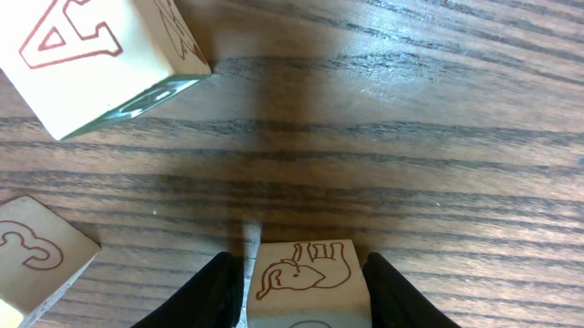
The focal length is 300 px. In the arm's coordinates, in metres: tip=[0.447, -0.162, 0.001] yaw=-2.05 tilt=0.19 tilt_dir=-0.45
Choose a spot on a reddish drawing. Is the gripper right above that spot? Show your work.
Reddish drawing: pixel (317, 269)
Spot straight below the gripper: (289, 269)
Gap right in the picture ≈ 0.008 m
Gap up in the picture ≈ 0.009 m
Picture right, in the arm's axes = (cos(yaw), sin(yaw)) = (cos(-2.05), sin(-2.05)) = (-0.461, -0.887)
Picture up, in the arm's axes = (-sin(yaw), cos(yaw)) = (0.887, -0.461)
Move = gap right · picture right + gap up · picture up = 0.008 · (-0.461, -0.887) + 0.009 · (0.887, -0.461) = (0.004, -0.011) m
Target = tip + move = (0.447, -0.162) + (0.004, -0.011) = (0.451, -0.173) m
Length of the move = √(0.004² + (-0.011)²) = 0.012 m
Lined up (within 0.02 m)? 0.012 < 0.02, so yes
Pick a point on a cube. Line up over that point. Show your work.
Cube: pixel (308, 292)
Spot straight below the gripper: (289, 269)
Gap right in the picture ≈ 0.005 m
Gap up in the picture ≈ 0.007 m (measured parallel to the ground, though from here the point appears below the landing spot)
Picture right, in the arm's axes = (cos(yaw), sin(yaw)) = (cos(-2.05), sin(-2.05)) = (-0.461, -0.887)
Picture up, in the arm's axes = (-sin(yaw), cos(yaw)) = (0.887, -0.461)
Move = gap right · picture right + gap up · picture up = 0.005 · (-0.461, -0.887) + 0.007 · (0.887, -0.461) = (0.004, -0.008) m
Target = tip + move = (0.447, -0.162) + (0.004, -0.008) = (0.451, -0.170) m
Length of the move = √(0.004² + (-0.008)²) = 0.009 m
Lined up before the move (within 0.02 m)? 0.009 < 0.02, so yes
